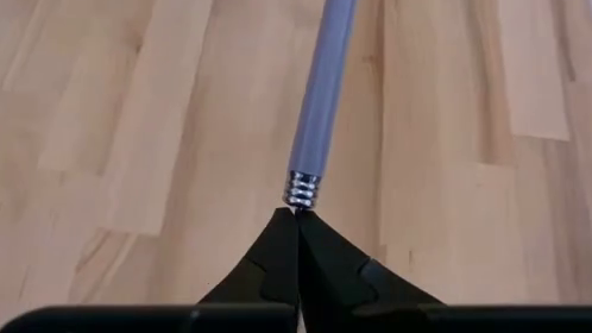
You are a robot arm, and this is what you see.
estimated depth of the lilac handle at pixel 320,83: 4.2 inches
true distance the lilac handle at pixel 320,83 to the point at 62,46: 10.3 inches
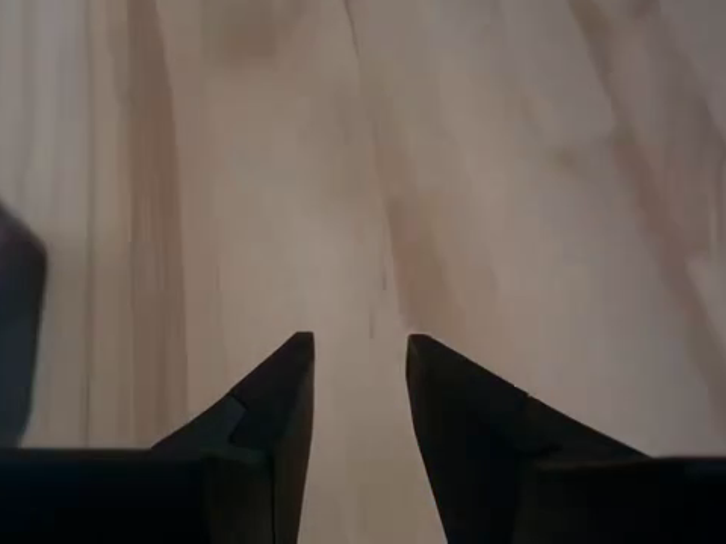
estimated depth of the point at 189,79: 11.1 inches
true distance the point at 298,257 to the point at 566,29: 8.3 inches
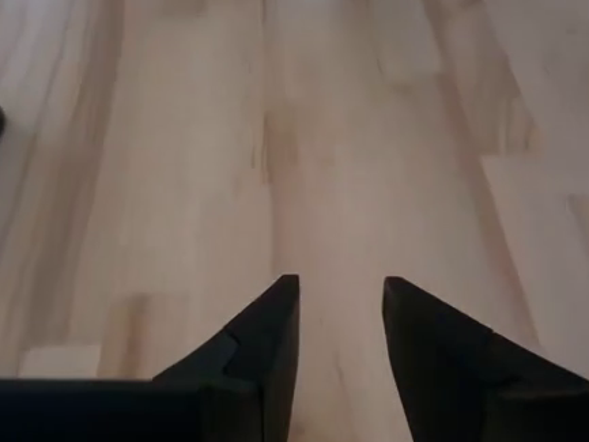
estimated depth of the point at 208,332: 9.3 inches
true distance the point at 256,89 to the point at 12,335: 8.6 inches
